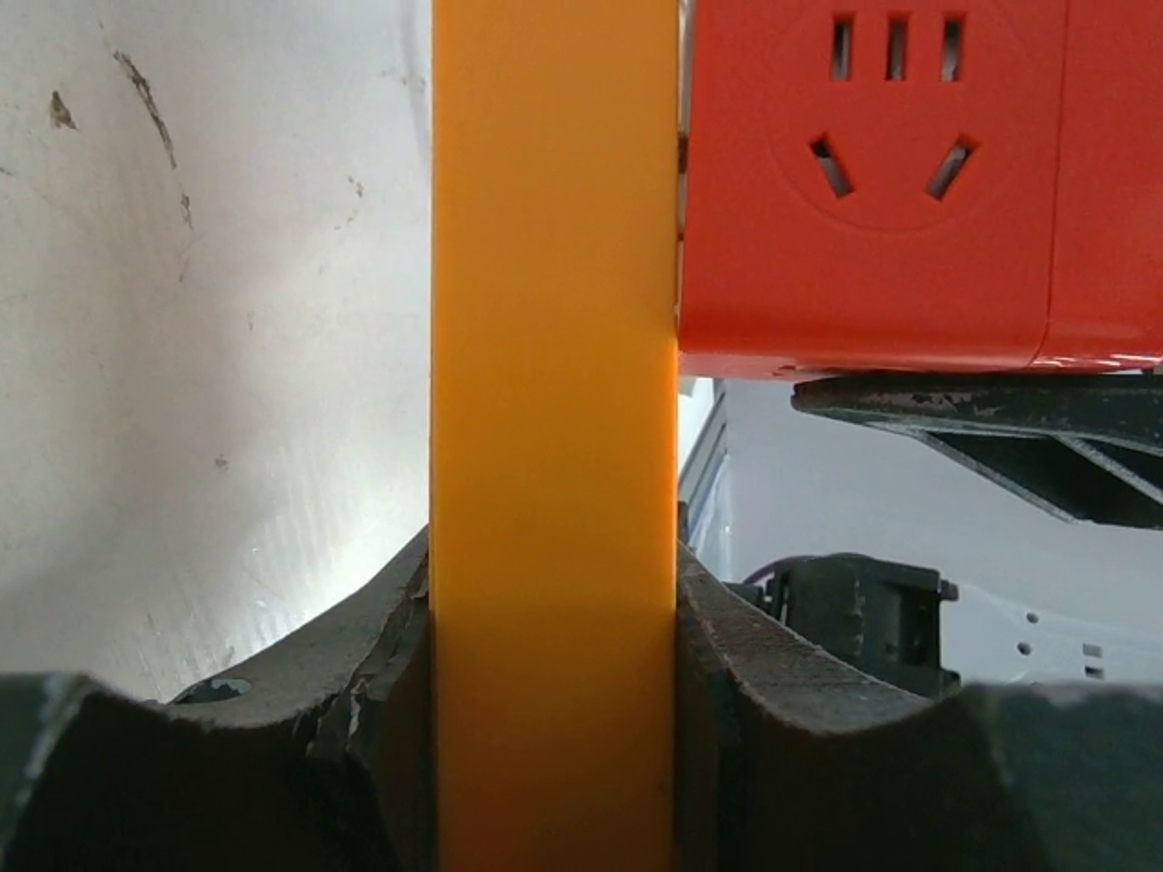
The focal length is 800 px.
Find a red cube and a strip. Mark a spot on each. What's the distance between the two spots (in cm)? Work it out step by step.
Red cube: pixel (927, 182), depth ~ 9.9 cm
Strip: pixel (555, 364), depth ~ 10.1 cm
Gap across the image ~ 5.3 cm
Depth gap = 10.1 - 9.9 = 0.2 cm
Distance = sqrt(gap across the image**2 + depth gap**2) = sqrt(5.3**2 + 0.2**2) = 5.3 cm
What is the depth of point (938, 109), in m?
0.10
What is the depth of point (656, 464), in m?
0.10
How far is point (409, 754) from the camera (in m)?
0.09
